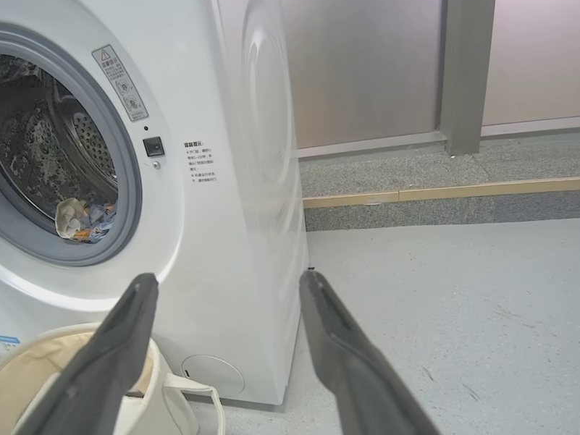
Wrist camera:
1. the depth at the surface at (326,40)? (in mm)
approximately 1204 millimetres
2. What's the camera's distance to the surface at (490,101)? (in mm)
approximately 1265 millimetres
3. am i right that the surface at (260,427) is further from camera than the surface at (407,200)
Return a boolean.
false
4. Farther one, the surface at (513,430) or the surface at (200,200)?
the surface at (513,430)
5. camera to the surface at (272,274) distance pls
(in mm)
approximately 555 millimetres
